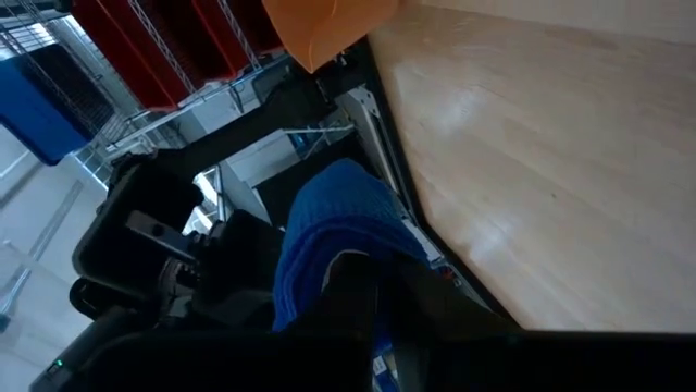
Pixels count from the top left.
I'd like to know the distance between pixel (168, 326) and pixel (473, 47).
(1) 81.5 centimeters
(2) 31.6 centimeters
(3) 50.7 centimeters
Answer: 2
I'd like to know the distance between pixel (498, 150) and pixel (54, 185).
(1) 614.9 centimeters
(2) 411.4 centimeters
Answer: 2
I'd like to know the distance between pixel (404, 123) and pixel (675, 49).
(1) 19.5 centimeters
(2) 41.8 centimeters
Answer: 2
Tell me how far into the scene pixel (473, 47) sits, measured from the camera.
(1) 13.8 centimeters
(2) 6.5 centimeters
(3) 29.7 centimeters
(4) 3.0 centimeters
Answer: 3
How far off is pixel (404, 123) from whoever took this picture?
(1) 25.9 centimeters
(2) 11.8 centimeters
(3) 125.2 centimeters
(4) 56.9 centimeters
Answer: 4
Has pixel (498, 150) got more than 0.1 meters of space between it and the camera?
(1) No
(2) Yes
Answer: 2
